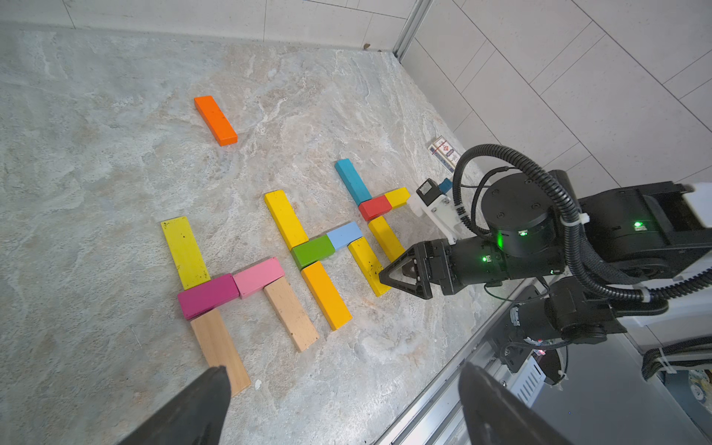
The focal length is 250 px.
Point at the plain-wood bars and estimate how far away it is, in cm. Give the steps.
Position in the image: (220, 347)
Opposite edges: (203, 314), (238, 392)
Span in pixels = sqrt((238 - 203)**2 + (392 - 314)**2) = 85 px
Actual span ~ 8.7 cm
Depth = focal length * actual span / span in pixels = 250 * 8.7 / 85 = 25.6 cm
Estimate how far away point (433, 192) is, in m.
0.356
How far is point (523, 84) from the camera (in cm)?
59.9
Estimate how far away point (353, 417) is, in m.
0.301
